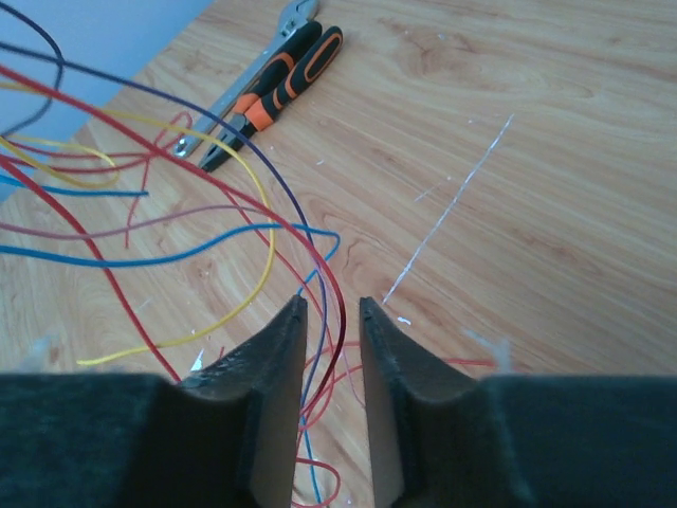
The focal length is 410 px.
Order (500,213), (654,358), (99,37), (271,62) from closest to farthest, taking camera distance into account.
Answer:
(654,358) < (500,213) < (271,62) < (99,37)

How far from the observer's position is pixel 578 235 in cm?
24.0

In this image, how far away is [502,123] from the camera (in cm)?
30.0

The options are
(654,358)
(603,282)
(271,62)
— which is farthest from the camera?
(271,62)

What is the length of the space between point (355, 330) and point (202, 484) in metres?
0.22

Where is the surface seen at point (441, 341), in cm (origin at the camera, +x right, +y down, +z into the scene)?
(6.3, 5.3, 24.3)

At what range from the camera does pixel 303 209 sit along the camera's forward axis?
13.38 inches

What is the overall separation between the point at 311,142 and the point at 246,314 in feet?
0.55

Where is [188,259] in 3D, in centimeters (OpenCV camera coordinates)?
(-13.1, 0.8, 36.7)

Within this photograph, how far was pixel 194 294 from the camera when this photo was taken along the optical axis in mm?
343

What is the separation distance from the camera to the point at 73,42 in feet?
1.90

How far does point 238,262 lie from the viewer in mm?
340

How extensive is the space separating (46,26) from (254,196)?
44.9 centimetres

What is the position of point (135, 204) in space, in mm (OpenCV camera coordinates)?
(-216, -51, 444)

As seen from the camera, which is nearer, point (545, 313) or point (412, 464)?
point (412, 464)

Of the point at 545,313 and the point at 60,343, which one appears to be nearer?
the point at 545,313

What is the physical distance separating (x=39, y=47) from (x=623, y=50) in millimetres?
683

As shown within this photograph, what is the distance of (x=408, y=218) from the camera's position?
0.29 meters

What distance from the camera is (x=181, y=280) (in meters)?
0.36

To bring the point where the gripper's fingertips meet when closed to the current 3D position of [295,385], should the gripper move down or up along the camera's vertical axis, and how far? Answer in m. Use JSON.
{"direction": "down", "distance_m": 0.019}

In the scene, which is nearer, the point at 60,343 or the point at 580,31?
the point at 580,31

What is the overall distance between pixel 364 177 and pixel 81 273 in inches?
12.30

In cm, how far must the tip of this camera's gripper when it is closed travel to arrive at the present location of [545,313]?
14.7

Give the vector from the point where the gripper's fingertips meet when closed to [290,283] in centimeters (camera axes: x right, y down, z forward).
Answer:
(-2.7, 0.4, 16.0)

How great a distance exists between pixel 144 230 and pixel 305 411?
10.53 inches

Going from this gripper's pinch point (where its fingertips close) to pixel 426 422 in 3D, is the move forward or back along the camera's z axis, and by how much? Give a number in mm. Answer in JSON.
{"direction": "back", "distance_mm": 101}

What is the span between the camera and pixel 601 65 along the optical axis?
0.947 ft
